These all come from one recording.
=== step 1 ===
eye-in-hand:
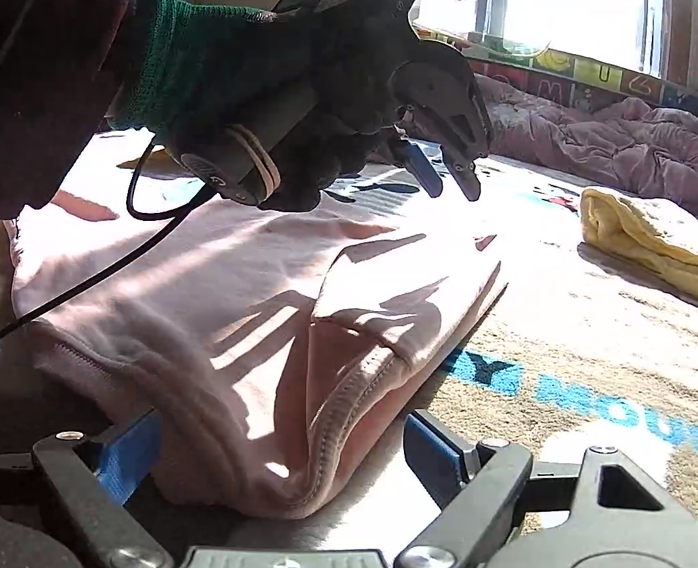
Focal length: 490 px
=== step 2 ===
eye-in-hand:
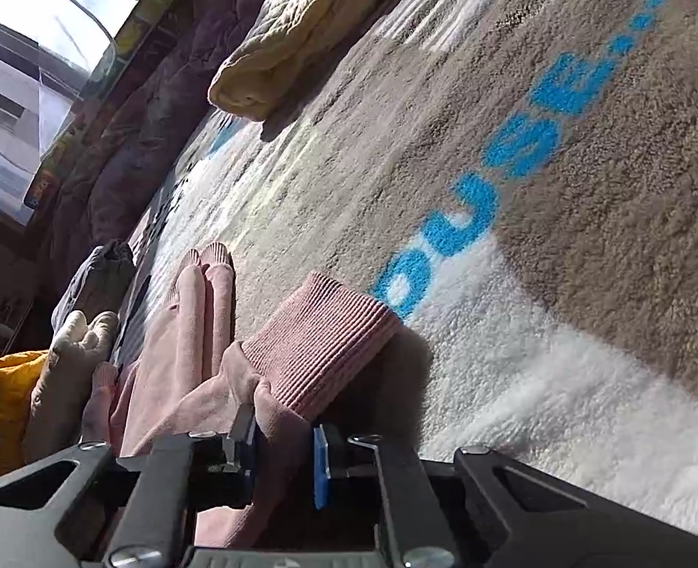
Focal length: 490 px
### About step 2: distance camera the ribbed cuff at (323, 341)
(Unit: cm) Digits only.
13.7

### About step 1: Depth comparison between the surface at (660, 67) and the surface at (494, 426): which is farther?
surface at (660, 67)

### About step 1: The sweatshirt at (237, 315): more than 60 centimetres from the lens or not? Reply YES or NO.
NO

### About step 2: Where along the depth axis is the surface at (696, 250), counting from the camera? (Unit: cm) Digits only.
8.7

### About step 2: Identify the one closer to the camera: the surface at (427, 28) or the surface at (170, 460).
surface at (170, 460)

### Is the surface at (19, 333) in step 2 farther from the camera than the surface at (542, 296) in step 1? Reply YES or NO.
YES

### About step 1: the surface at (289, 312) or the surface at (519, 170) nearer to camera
surface at (289, 312)

